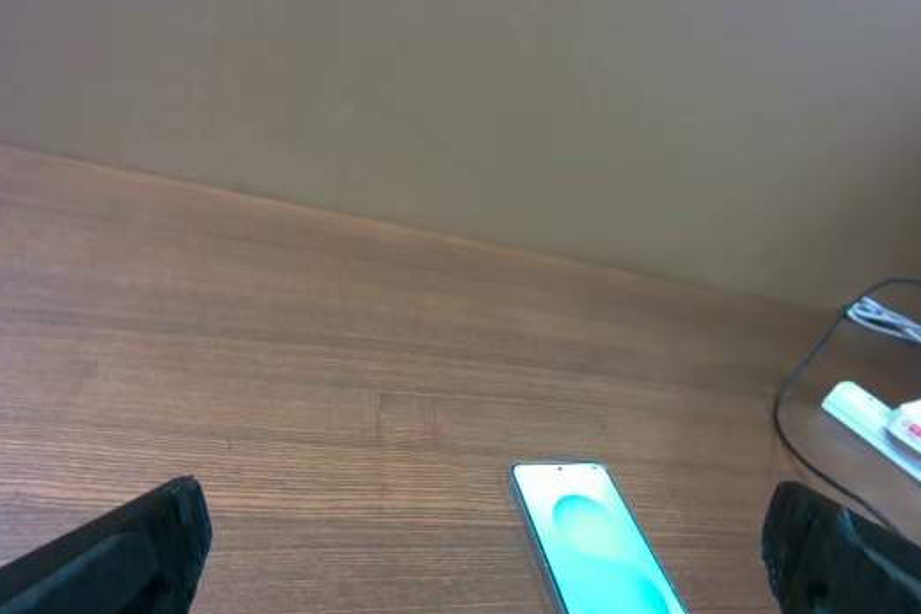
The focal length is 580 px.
**how much up/down does the arm need to go, in the gripper's own frame, to face the phone at column 611, row 586 straight on
Give it in centimeters.**
down 19.3 centimeters

**If you want to line up with the phone at column 611, row 586, is it a left or a right move?**
right

**Work out how far the phone at column 611, row 586 is from the camera's viewpoint. Give it in centimeters.**
30.1 centimeters

